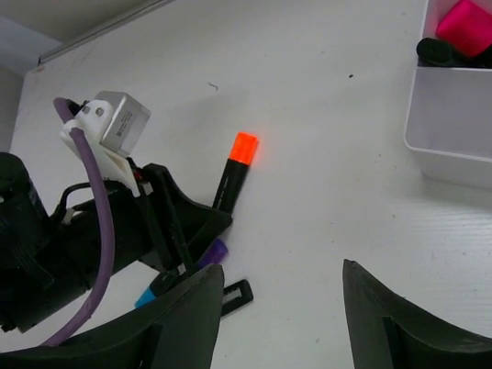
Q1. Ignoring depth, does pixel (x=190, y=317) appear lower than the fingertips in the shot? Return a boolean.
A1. true

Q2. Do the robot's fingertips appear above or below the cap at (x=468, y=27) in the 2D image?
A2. below

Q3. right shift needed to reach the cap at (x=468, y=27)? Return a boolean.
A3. true

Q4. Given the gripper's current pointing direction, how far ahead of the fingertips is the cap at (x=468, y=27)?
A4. 0.162 m

